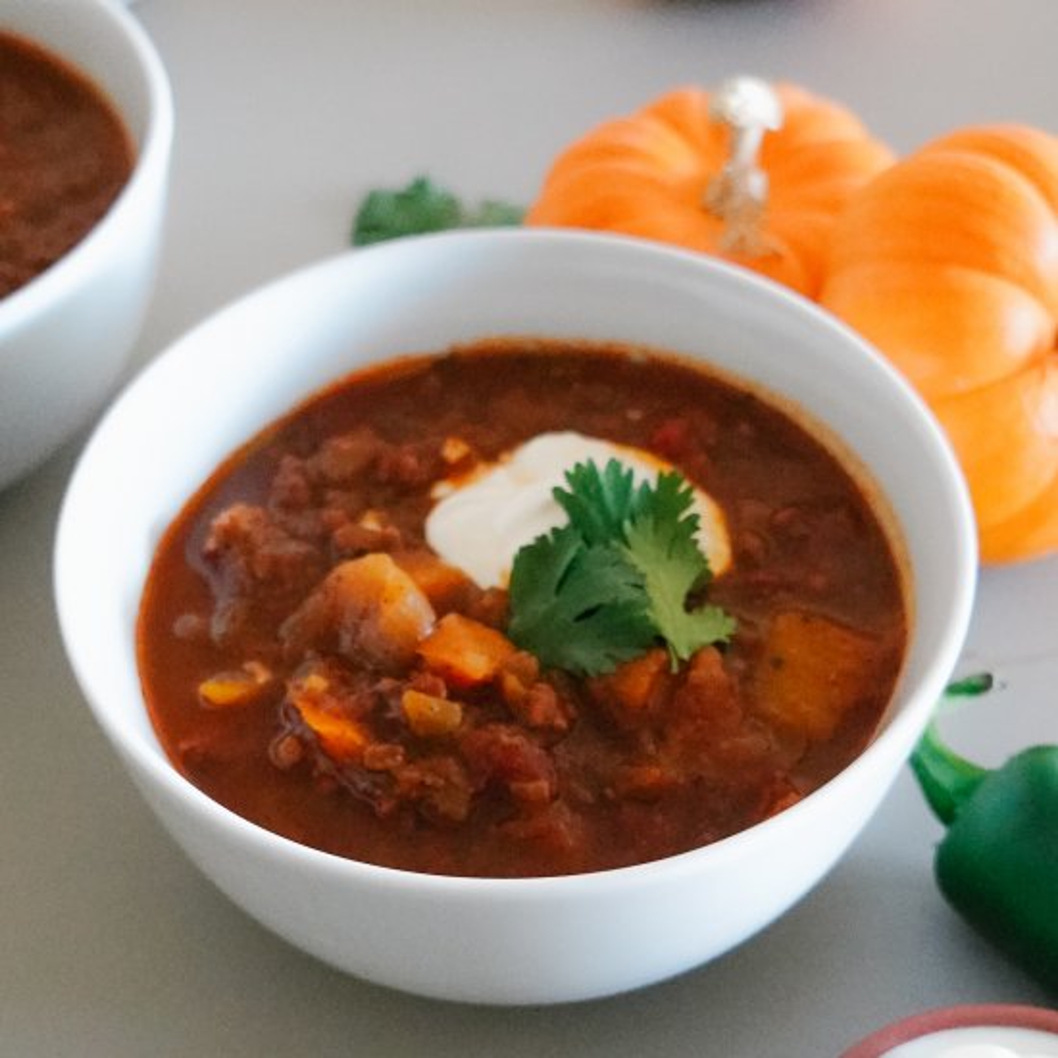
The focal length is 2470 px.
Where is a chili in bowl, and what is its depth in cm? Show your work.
Location: (518, 608)
Edges: (64, 616), (972, 593)
Size in pixels = √((972 − 64)² + (616 − 593)²) = 908 px
Physical size ≈ 14.7 cm
Distance = focal length × physical size / size in pixels = 2470 × 14.7 / 908 = 40.0 cm
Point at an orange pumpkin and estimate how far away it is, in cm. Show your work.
Location: (687, 174)
Edges: (545, 181), (880, 170)
Size in pixels = √((880 − 545)² + (181 − 170)²) = 335 px
Physical size ≈ 6.7 cm
Distance = focal length × physical size / size in pixels = 2470 × 6.7 / 335 = 49.4 cm
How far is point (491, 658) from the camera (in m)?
0.389
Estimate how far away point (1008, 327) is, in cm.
44.7
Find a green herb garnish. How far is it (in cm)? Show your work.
Location: (614, 576)
Edges: (537, 656), (691, 491)
Size in pixels = √((691 − 537)² + (656 − 491)²) = 226 px
Physical size ≈ 3.6 cm
Distance = focal length × physical size / size in pixels = 2470 × 3.6 / 226 = 39.3 cm
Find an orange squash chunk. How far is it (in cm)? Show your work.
Location: (810, 674)
Edges: (795, 730), (826, 618)
Size in pixels = √((826 − 795)² + (730 − 618)²) = 116 px
Physical size ≈ 1.8 cm
Distance = focal length × physical size / size in pixels = 2470 × 1.8 / 116 = 38.3 cm
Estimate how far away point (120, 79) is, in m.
0.488
